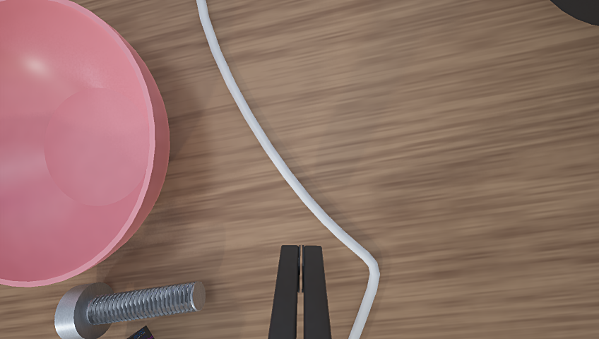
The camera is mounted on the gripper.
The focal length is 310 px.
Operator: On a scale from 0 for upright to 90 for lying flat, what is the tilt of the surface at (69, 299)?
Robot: approx. 43 deg
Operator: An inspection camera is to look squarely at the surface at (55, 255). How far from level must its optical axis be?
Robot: approx. 32 deg
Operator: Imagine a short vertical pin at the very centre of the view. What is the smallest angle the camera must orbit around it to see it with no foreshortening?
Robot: approx. 82 deg
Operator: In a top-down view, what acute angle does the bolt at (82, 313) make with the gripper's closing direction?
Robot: approx. 12 deg
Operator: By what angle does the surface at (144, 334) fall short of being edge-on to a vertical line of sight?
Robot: approx. 0 deg
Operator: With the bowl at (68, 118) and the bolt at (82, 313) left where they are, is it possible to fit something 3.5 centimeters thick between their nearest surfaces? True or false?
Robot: false
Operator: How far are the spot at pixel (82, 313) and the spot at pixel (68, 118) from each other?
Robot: approx. 11.7 centimeters
